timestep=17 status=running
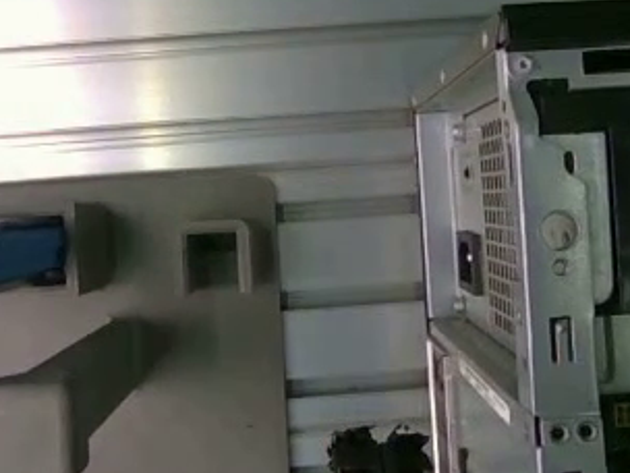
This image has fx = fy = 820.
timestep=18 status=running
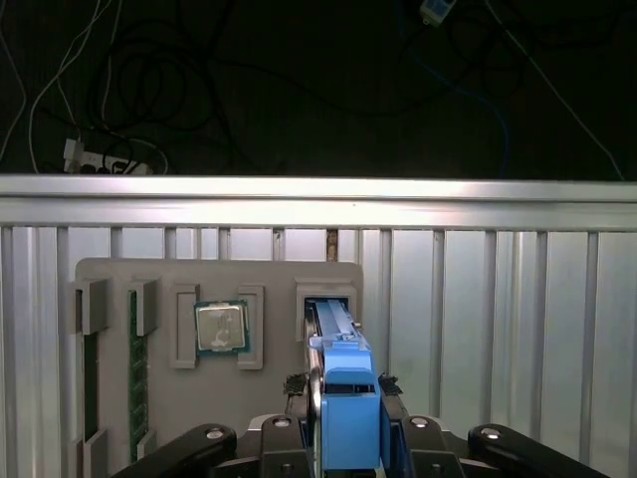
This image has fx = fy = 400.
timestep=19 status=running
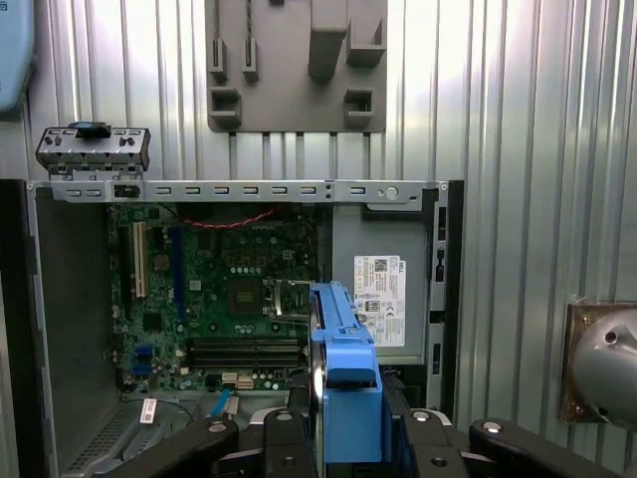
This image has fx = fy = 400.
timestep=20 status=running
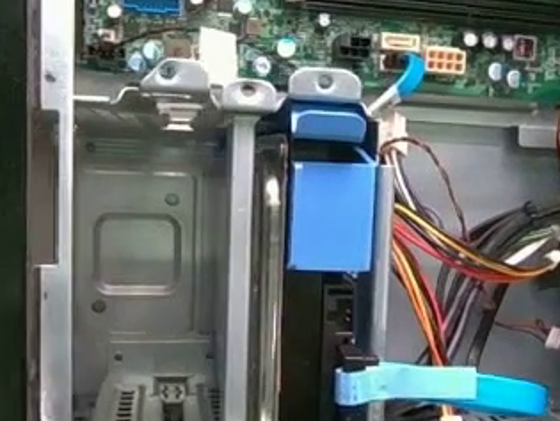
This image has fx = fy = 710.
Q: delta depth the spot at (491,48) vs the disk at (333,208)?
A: 0.149 metres
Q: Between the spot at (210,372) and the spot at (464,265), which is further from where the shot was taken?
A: the spot at (210,372)
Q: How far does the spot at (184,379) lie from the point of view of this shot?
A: 0.317 metres
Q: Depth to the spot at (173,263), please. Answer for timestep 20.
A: 0.320 metres
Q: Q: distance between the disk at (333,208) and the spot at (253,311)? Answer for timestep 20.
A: 0.033 metres
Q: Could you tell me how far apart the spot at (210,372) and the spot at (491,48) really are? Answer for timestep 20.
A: 0.196 metres
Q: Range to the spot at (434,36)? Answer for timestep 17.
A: 0.368 metres
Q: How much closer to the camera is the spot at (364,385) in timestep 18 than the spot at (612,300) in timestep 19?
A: 0.360 metres
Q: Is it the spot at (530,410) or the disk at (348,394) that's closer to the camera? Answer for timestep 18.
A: the disk at (348,394)
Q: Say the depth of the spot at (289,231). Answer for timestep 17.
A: 0.372 metres
